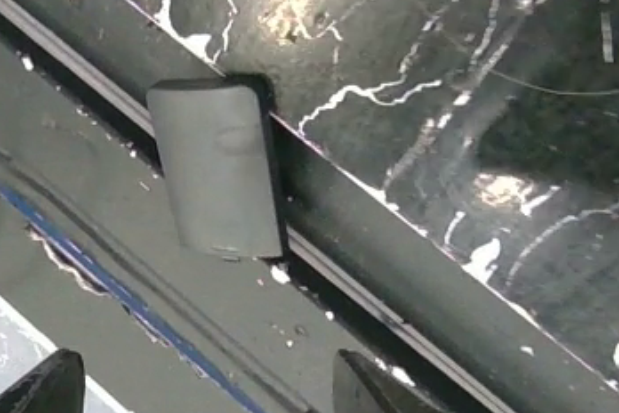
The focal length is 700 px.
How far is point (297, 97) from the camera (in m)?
0.192
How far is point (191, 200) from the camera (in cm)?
22.1
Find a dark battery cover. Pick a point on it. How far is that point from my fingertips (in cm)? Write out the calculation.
Where the fingertips would meet: pixel (210, 371), depth ≈ 14.9 cm
Dark battery cover: pixel (209, 121), depth ≈ 20.3 cm
Ahead = object depth − fingertip depth = 20.3 − 14.9 = 5.4 cm
Right of the fingertips ≈ -0.1 cm
Down from the fingertips ≈ -6.5 cm
Straight-line distance = √(ahead² + right² + down²) = √(5.4² + (-0.1)² + (-6.5)²) = 8.5 cm
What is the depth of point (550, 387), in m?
0.207
